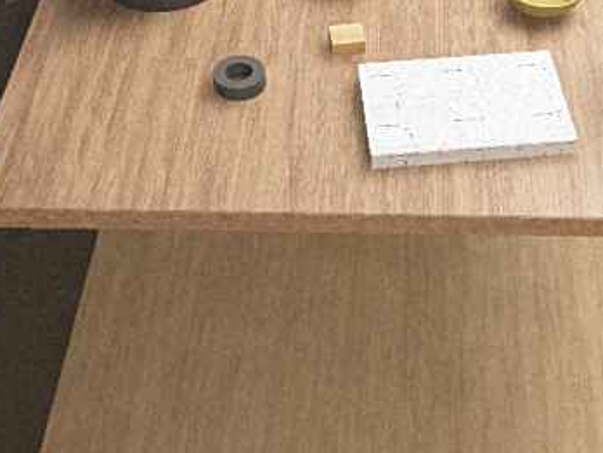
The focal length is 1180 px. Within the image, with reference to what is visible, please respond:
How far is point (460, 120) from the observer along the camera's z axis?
1268 mm

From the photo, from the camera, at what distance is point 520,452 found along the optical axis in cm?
182.1

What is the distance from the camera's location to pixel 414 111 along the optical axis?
1.282 metres

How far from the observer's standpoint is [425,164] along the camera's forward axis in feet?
4.110
